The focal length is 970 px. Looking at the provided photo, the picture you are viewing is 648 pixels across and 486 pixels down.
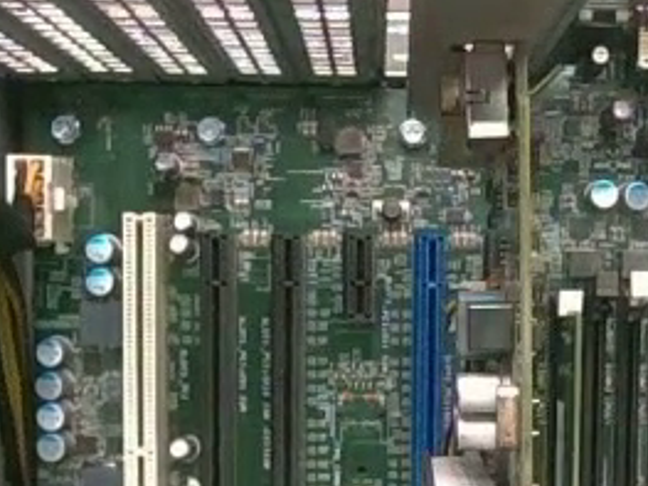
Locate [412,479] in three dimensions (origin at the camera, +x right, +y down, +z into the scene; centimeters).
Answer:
(2.6, 7.0, 28.0)

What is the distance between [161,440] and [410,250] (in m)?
0.090

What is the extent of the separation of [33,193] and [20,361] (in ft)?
0.167

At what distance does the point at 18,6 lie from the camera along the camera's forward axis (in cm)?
21.4

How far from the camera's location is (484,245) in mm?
283

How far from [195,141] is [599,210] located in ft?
0.392

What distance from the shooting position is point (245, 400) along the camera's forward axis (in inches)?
11.22

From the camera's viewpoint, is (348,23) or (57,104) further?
(57,104)

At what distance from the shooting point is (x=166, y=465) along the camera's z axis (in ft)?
0.922

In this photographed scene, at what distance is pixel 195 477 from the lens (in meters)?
0.284

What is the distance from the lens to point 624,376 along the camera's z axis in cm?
27.6

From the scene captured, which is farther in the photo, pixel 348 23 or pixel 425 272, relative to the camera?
pixel 425 272

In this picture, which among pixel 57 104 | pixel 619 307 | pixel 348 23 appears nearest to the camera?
pixel 348 23

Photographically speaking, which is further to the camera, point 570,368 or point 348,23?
point 570,368

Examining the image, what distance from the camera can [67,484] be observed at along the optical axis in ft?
0.933

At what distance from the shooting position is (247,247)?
0.287 m

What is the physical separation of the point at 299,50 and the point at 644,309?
0.388ft

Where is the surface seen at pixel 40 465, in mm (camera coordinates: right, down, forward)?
(-82, 65, 287)

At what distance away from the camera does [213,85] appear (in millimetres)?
290

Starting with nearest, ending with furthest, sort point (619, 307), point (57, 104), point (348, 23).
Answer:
point (348, 23)
point (619, 307)
point (57, 104)

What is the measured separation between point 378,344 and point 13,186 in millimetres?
108

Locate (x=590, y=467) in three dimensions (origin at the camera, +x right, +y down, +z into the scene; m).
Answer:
(0.078, 0.066, 0.275)

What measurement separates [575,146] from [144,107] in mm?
126
